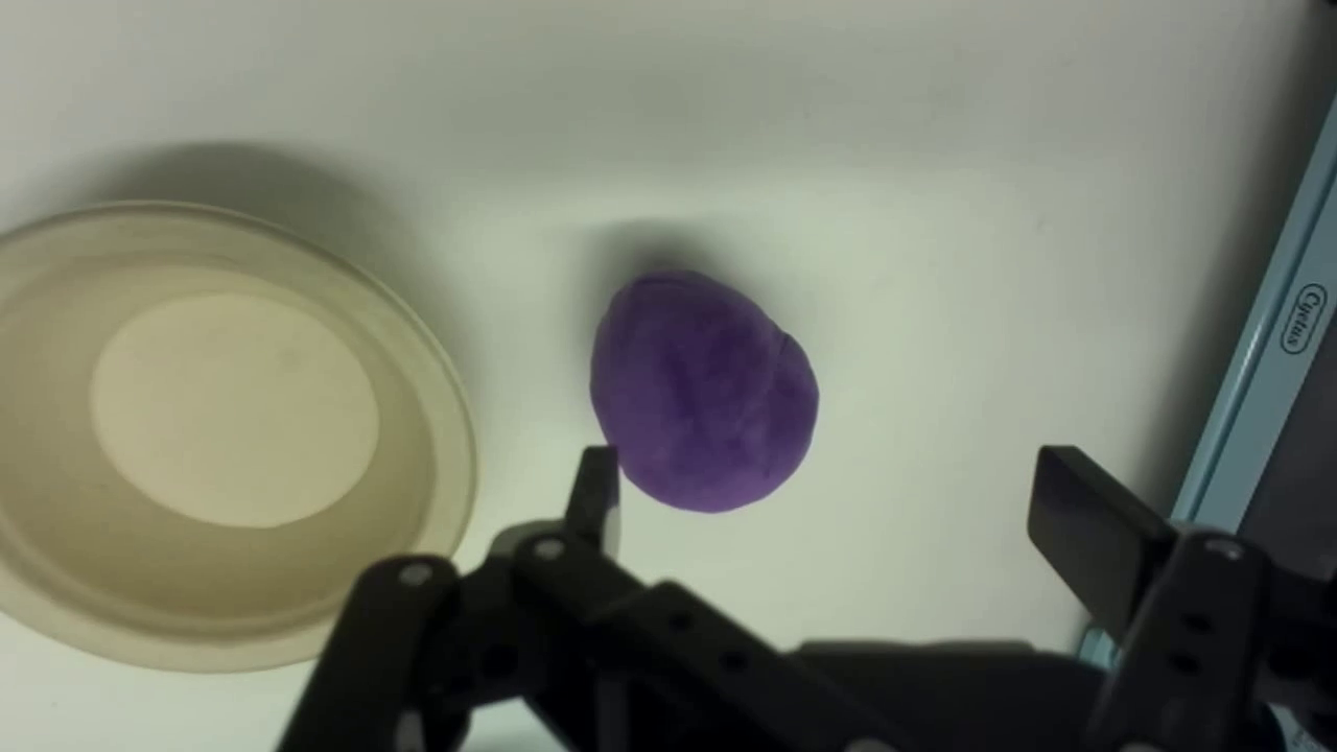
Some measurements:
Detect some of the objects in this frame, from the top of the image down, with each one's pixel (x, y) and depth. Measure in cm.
- light blue box: [1290, 318], 27.4 cm
- purple ball: [705, 404], 20.9 cm
- beige bowl: [212, 421], 25.5 cm

